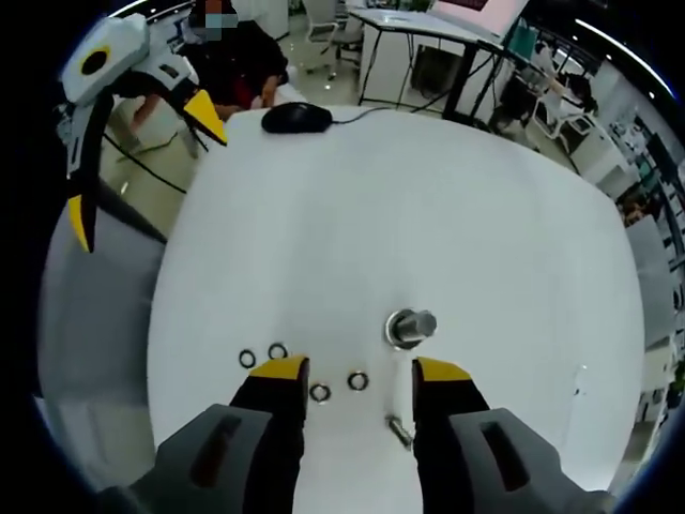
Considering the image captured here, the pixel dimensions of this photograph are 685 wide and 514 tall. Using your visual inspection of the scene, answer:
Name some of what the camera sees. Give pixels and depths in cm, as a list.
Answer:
- small bolt [398,432]: 14.0 cm

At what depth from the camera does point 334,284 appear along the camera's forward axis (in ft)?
0.691

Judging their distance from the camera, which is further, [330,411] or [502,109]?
[502,109]

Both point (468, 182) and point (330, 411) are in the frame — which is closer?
point (330, 411)

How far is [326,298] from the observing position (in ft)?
0.674

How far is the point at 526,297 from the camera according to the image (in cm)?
21.3

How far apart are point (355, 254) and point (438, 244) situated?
90mm

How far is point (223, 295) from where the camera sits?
0.201 m

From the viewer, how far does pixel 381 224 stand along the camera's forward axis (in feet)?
0.774

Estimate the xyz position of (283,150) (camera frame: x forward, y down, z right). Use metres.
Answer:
(0.273, -0.151, -0.091)

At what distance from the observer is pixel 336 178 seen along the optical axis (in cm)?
25.7

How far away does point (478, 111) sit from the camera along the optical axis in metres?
1.313

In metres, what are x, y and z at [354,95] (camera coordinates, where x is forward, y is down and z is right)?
(1.559, -1.414, 0.040)

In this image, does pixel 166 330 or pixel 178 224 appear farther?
pixel 178 224

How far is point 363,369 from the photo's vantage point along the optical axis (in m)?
0.183

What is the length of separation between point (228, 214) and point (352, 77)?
233.9 cm

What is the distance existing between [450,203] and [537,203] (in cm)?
18.9

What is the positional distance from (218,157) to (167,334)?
0.249 meters
